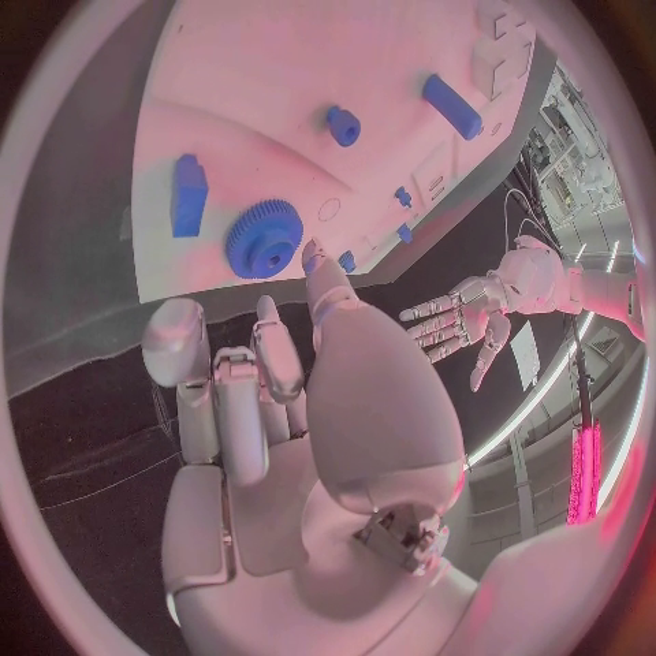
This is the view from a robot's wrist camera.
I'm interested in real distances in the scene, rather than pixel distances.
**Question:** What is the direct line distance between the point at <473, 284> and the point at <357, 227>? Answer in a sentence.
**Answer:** Going straight from the point at <473, 284> to the point at <357, 227> covers 20 cm.

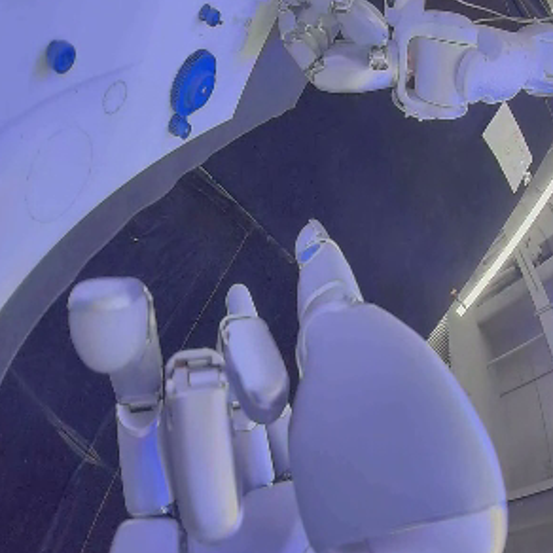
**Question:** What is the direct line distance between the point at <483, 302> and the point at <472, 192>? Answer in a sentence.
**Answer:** Going straight from the point at <483, 302> to the point at <472, 192> covers 234 cm.

